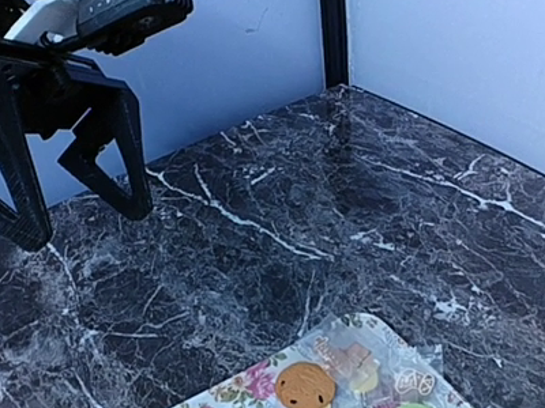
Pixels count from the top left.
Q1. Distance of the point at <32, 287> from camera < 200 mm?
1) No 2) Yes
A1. 1) No

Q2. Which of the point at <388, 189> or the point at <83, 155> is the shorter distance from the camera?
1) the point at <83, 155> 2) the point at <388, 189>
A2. 1) the point at <83, 155>

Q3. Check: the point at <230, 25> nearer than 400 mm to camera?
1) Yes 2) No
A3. 2) No

